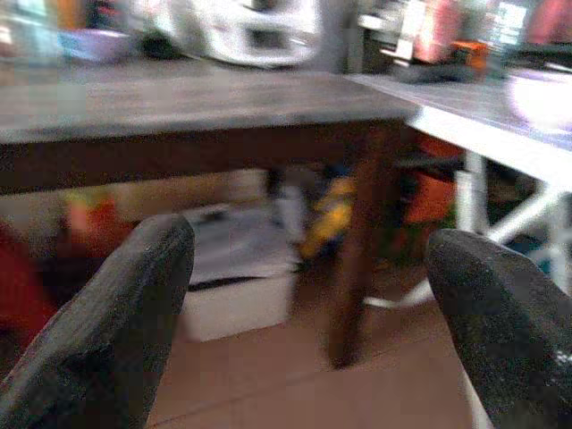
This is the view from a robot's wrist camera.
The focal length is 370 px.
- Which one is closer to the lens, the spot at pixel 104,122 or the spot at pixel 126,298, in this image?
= spot at pixel 126,298
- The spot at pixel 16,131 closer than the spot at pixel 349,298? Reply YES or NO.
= YES.
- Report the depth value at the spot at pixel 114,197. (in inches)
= 37.7
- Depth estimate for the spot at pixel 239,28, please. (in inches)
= 33.0
